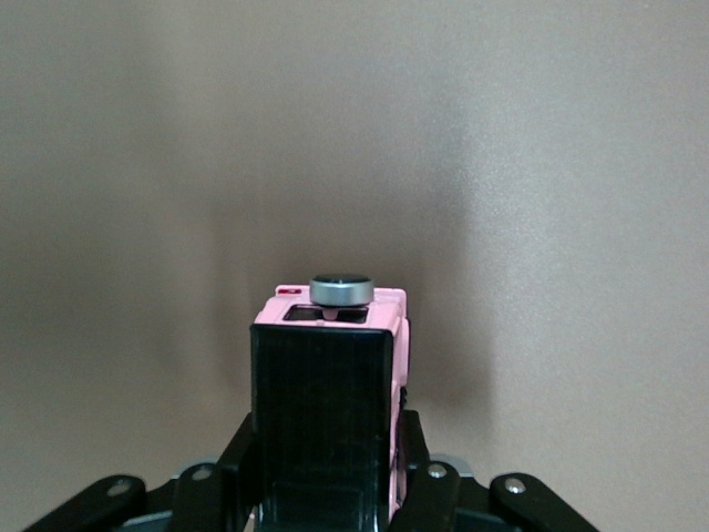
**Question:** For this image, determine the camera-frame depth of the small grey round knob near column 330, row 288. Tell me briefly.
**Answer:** That's 0.129 m.

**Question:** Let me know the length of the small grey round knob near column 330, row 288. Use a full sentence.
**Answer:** I'd put the small grey round knob near column 330, row 288 at 0.019 m.

